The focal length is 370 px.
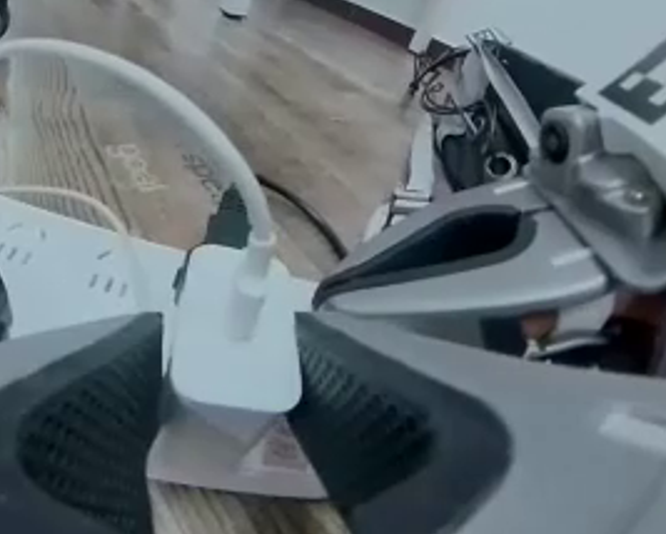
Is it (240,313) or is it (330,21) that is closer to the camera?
(240,313)

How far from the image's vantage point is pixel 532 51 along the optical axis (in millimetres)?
1142

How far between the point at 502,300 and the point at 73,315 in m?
0.145

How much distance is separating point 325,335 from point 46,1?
658 millimetres

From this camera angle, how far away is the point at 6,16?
0.719 ft

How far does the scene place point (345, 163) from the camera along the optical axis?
0.365m

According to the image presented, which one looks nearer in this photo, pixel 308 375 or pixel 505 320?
pixel 308 375

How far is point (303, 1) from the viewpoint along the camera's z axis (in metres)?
1.526

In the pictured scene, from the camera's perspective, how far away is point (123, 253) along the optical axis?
0.482 ft

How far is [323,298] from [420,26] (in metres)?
1.504

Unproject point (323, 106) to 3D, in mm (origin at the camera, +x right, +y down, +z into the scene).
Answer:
(-6, -206, 467)

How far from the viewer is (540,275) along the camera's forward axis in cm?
12.8

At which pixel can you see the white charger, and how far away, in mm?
[238, 328], 97 mm

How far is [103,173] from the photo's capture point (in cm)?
20.8

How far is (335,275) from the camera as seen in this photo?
162 mm

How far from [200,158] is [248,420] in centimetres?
22.3

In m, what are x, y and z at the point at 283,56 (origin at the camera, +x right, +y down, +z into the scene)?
(-0.074, -0.365, 0.590)

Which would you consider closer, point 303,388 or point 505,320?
point 303,388
